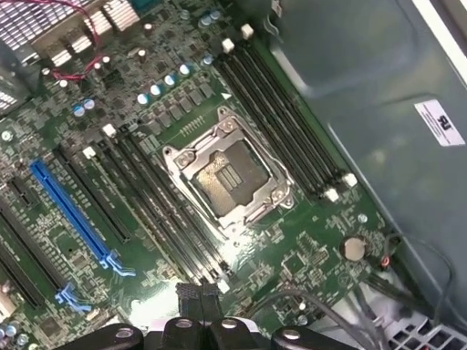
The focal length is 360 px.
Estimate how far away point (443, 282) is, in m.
0.298
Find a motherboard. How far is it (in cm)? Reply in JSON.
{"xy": [170, 168], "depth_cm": 28.8}
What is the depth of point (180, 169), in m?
0.287
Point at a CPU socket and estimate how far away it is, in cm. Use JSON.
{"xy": [227, 172], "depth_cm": 29.5}
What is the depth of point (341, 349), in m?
0.088
